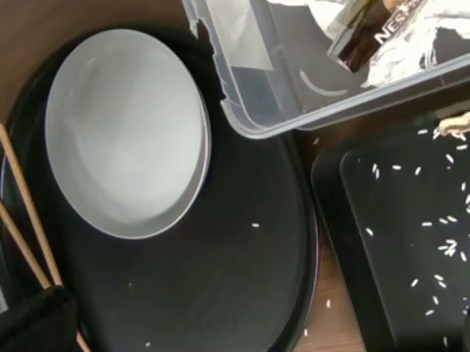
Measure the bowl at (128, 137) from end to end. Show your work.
Real size ≈ 18.8 cm
Endpoints: (127, 30), (127, 238)
Apparent size = 238 − 30 = 208 px
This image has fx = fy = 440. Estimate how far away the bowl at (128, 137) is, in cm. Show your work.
Distance from the camera = focal length × real size / apparent size = 440 × 18.8 / 208 = 39.8 cm
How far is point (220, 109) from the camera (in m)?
0.371
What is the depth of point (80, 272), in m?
0.458
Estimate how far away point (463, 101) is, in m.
0.294
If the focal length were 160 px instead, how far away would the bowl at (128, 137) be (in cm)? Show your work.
Distance from the camera = focal length × real size / apparent size = 160 × 18.8 / 208 = 14.5 cm
